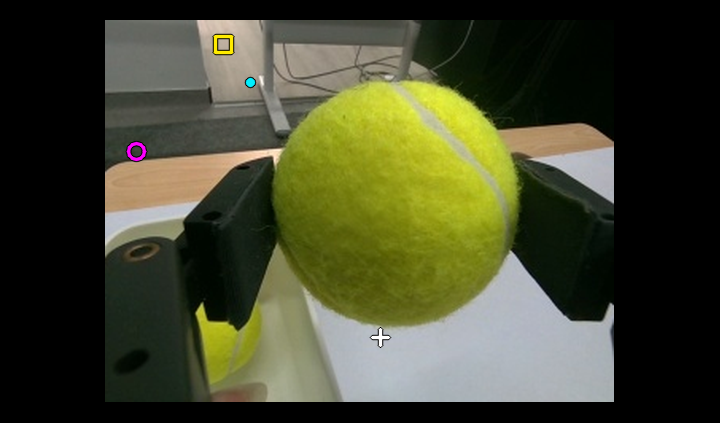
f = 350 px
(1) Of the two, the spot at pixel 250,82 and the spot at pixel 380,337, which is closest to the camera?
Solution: spot at pixel 380,337
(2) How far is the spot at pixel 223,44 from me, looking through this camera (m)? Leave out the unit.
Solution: 2.20
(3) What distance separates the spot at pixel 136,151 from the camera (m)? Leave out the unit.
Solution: 1.38
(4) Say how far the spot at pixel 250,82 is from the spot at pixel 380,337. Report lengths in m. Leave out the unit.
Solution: 1.93
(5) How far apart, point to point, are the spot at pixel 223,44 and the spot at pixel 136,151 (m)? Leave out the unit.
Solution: 1.16
